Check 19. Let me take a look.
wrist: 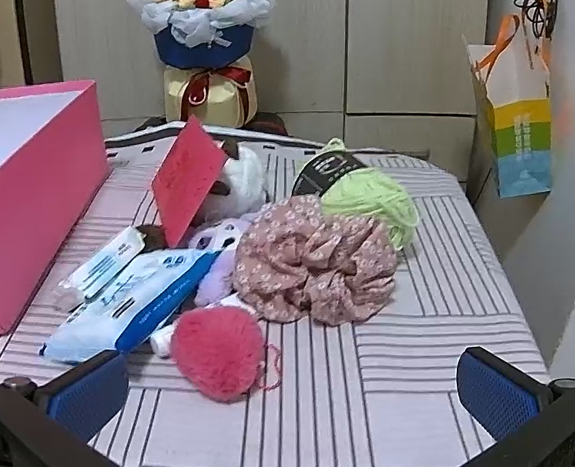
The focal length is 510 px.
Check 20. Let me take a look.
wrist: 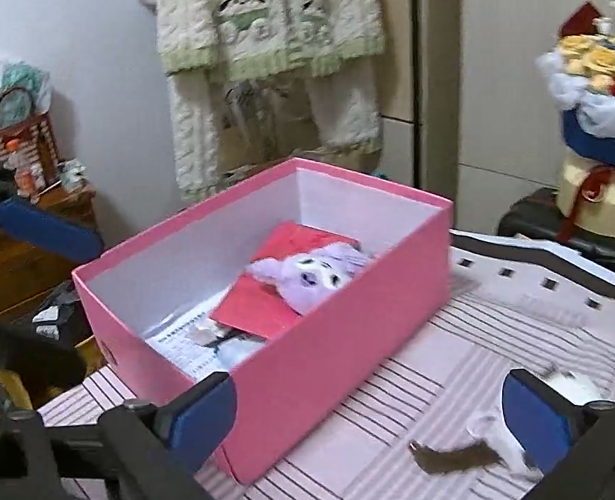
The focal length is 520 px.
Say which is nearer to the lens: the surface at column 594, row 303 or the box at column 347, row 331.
The box at column 347, row 331

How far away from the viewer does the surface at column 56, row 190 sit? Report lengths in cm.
Around 125.3 centimeters

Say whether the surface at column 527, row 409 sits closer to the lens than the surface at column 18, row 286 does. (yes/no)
Yes

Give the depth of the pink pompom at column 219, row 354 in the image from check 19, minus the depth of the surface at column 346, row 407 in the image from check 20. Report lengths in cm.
-12.2 centimeters

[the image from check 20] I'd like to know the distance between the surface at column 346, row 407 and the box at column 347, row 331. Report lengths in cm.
Around 7.4 centimeters

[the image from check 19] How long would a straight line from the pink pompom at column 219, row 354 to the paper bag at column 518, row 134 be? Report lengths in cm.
Around 67.9 centimeters

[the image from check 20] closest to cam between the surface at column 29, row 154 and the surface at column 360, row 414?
The surface at column 360, row 414

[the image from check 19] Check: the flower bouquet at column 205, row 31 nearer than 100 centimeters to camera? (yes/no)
Yes

